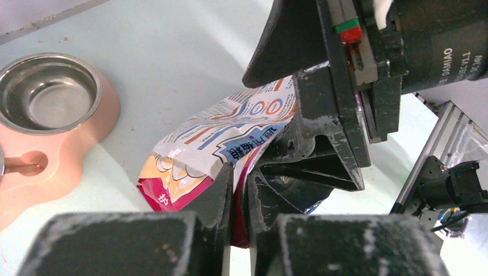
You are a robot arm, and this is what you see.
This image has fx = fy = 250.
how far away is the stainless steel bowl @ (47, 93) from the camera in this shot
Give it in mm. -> 388 mm
